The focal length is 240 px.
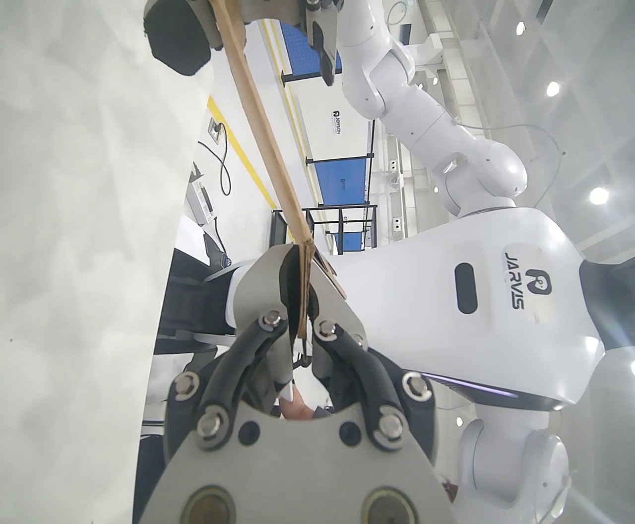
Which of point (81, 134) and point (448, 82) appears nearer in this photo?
point (81, 134)

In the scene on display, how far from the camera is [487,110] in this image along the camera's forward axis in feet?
13.534

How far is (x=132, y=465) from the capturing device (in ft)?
0.952

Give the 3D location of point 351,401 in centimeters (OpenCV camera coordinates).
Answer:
(1.5, 4.2, 7.3)

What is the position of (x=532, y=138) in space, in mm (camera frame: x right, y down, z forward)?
(3551, -1987, 3403)

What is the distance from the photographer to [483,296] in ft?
0.966

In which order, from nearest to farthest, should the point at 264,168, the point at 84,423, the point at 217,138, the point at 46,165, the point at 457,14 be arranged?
the point at 46,165, the point at 84,423, the point at 217,138, the point at 264,168, the point at 457,14

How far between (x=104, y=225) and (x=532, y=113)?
5.341 meters

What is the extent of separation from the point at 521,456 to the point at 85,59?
0.721 metres

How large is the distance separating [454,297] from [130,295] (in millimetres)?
438

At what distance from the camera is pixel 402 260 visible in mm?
387

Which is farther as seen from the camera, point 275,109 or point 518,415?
point 275,109

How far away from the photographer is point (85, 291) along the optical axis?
0.826 ft

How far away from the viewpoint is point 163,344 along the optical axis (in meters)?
0.714

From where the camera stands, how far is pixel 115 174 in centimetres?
29.0

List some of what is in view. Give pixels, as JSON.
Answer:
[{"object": "thin cardboard", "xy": [258, 114]}]

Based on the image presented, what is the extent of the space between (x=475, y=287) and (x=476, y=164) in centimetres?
24.9

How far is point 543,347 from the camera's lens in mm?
261
